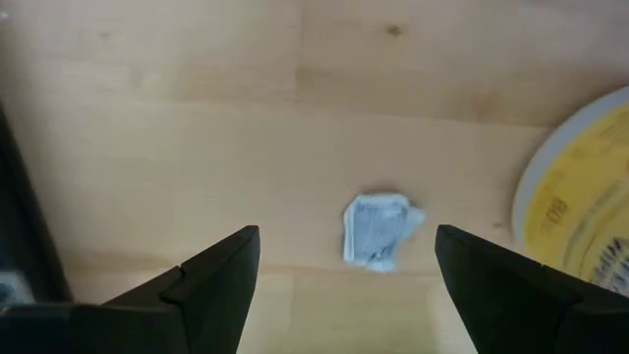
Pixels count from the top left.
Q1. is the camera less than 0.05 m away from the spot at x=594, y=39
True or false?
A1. False

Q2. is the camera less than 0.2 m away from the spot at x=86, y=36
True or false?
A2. True

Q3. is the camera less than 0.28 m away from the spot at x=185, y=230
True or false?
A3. True

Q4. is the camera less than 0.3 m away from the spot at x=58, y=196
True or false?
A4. True

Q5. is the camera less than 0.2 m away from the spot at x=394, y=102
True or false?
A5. True

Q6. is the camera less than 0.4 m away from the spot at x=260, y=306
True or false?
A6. True

